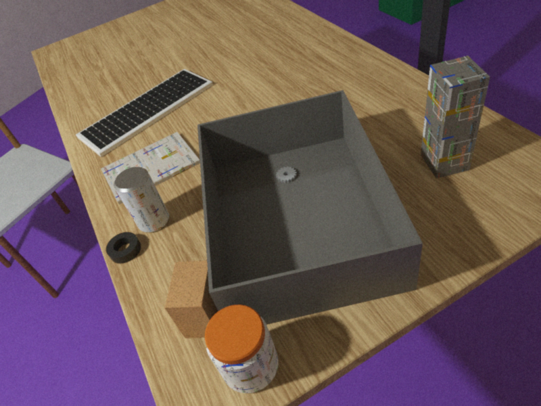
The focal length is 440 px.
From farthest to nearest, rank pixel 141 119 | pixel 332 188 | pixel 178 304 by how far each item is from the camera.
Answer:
pixel 141 119 → pixel 332 188 → pixel 178 304

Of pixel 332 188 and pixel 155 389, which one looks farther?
pixel 332 188

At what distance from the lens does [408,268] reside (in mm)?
639

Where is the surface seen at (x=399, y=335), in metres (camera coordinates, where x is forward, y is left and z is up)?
(0.659, -0.193, -0.198)

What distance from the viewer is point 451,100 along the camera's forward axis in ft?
2.333

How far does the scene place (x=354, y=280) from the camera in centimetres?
63.9

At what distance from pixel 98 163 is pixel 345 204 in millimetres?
605

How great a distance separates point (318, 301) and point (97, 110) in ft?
2.884

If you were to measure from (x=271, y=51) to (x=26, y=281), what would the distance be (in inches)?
63.78

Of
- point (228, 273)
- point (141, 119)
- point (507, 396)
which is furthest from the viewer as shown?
point (507, 396)

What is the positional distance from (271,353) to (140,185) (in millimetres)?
381

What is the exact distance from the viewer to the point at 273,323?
0.689 m

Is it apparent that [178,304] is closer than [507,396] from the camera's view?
Yes

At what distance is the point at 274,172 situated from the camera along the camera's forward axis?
920 millimetres

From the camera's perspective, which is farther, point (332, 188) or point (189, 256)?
point (332, 188)

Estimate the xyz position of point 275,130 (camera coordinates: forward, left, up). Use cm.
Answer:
(91.6, -1.1, 15.1)

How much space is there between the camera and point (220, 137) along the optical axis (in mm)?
906

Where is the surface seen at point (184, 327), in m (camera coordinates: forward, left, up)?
(0.668, 0.131, -0.189)

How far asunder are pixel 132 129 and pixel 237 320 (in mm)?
688

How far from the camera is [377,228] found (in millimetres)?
777

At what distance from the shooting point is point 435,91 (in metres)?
0.747

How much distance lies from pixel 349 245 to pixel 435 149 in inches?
9.58

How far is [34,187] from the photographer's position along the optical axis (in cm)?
180.0
